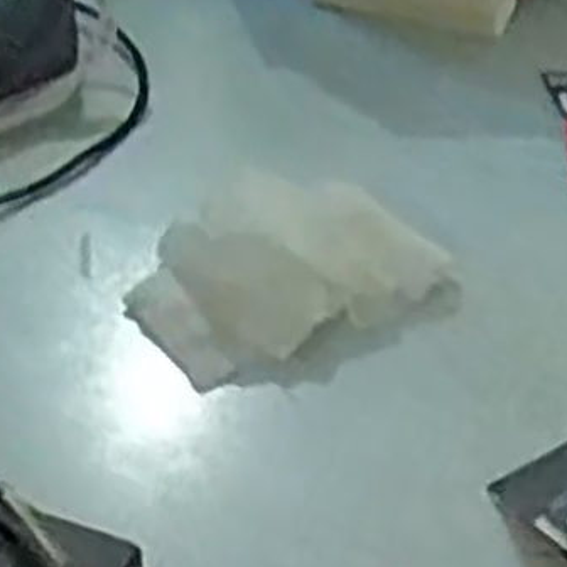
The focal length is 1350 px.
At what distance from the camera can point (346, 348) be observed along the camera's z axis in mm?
481

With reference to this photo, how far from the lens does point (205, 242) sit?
0.502m

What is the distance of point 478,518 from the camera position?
418mm

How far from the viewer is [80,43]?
638 millimetres

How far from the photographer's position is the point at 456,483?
0.434 m

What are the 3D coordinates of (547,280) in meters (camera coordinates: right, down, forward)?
(0.101, -0.001, 0.514)

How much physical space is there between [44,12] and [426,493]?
0.993 feet

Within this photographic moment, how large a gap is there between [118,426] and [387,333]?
0.101m

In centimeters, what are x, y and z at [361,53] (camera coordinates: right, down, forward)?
(3.8, -11.2, 65.7)

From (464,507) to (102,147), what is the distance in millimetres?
248

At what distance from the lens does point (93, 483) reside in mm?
436

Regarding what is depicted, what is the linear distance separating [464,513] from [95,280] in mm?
171

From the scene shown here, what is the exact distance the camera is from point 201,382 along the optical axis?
0.470 meters

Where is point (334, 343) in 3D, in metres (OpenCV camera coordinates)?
(0.018, 0.021, 0.481)

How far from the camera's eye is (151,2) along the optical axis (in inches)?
26.84

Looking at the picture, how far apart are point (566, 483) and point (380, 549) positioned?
0.201ft

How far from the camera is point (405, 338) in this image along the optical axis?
19.16 inches

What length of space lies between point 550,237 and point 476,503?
150 millimetres
